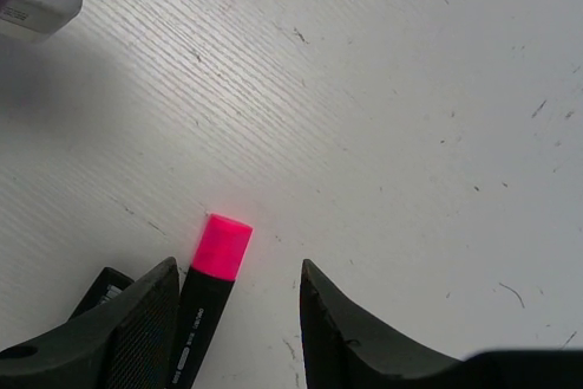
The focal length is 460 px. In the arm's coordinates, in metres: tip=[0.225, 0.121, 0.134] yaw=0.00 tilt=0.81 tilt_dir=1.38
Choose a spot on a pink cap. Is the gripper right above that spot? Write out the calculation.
Pink cap: pixel (222, 248)
Spot straight below the gripper: (205, 226)
Offset right in the picture: about 0.009 m
Offset up in the picture: about -0.013 m
Picture right, in the arm's axes = (cos(yaw), sin(yaw)) = (cos(0.00), sin(0.00)) = (1.000, 0.000)
Picture up, in the arm's axes = (-sin(yaw), cos(yaw)) = (0.000, 1.000)
Move = offset right * picture right + offset up * picture up = 0.009 * (1.000, 0.000) + (-0.013) * (0.000, 1.000) = (0.009, -0.013) m
Target = tip + move = (0.225, 0.121) + (0.009, -0.013) = (0.234, 0.108) m
Length of the move = sqrt(0.009^2 + (-0.013)^2) = 0.016 m
Lined up (within 0.02 m)? 0.016 < 0.02, so yes
